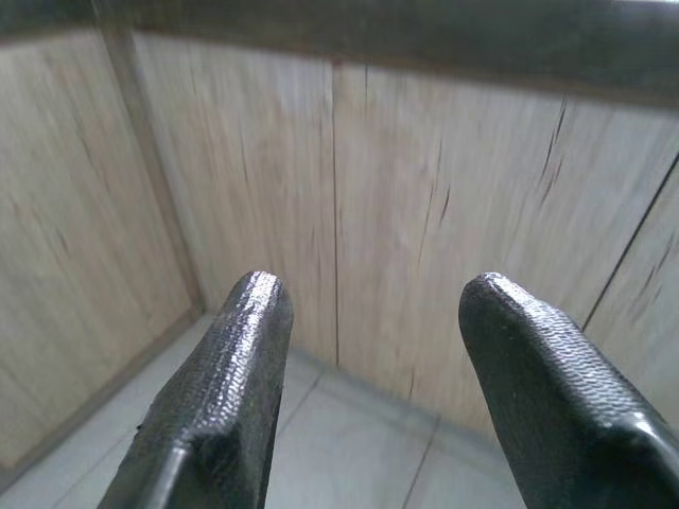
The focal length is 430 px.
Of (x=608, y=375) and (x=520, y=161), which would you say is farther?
(x=520, y=161)

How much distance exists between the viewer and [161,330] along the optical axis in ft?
3.32

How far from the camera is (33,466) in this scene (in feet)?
2.78

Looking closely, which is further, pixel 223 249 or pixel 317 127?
pixel 223 249

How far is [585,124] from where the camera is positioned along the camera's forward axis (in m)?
0.44

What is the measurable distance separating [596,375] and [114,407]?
1057 millimetres

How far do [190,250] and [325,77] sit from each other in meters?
0.59

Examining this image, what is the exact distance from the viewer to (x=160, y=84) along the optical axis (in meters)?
0.74

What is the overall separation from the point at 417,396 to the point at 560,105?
0.64 metres

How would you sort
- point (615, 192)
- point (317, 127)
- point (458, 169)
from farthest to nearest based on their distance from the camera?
point (317, 127) > point (458, 169) > point (615, 192)

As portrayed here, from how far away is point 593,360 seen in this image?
6.6 centimetres

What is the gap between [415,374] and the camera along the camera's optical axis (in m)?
0.85

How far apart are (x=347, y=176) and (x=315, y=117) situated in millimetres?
96

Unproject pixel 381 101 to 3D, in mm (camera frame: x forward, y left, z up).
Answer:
(543, -52, 187)

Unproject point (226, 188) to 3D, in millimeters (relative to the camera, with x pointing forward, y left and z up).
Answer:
(808, 212, 115)

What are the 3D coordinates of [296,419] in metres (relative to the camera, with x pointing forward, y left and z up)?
(0.890, 0.090, -0.350)

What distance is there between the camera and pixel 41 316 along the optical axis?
29.98 inches

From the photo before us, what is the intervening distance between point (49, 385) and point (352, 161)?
2.366ft

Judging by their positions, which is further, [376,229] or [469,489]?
[469,489]

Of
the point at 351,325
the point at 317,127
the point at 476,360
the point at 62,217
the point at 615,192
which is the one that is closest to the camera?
the point at 476,360

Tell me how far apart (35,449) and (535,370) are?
107.0 centimetres

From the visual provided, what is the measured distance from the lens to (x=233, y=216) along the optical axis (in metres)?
0.85

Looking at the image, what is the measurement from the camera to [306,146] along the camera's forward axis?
64.9 cm
